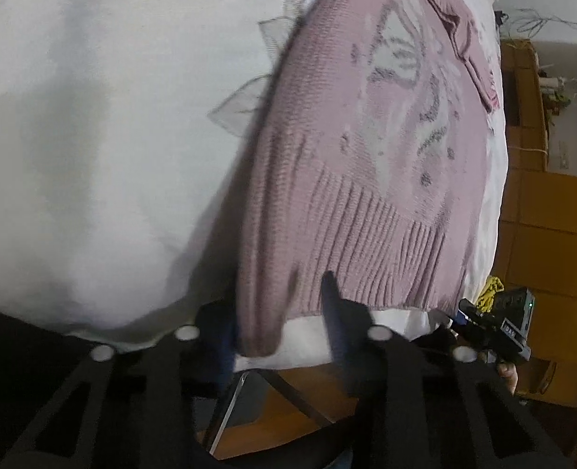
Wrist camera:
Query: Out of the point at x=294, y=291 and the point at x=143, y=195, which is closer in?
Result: The point at x=143, y=195
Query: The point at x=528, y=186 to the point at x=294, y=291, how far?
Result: 194.5 cm
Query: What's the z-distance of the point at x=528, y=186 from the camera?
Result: 130.8 cm
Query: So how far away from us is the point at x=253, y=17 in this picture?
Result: 7.1 cm
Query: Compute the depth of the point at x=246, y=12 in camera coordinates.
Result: 6.9 cm
